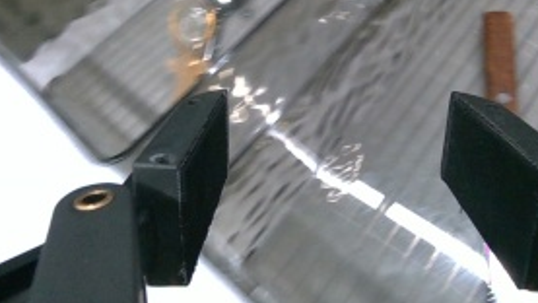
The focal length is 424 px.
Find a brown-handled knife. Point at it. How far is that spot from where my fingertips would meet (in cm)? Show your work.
Where the fingertips would meet: at (328, 114), depth: about 11.2 cm
Brown-handled knife: at (500, 62), depth: about 23.7 cm
Ahead = object depth - fingertip depth = 23.7 - 11.2 = 12.5 cm
Right of the fingertips: about 10.7 cm
Down from the fingertips: about -2.1 cm
Straight-line distance = sqrt(ahead^2 + right^2 + down^2) = sqrt(12.5^2 + 10.7^2 + (-2.1)^2) = 16.6 cm
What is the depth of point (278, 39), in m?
0.202
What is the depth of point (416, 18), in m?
0.231
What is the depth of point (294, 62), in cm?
22.5
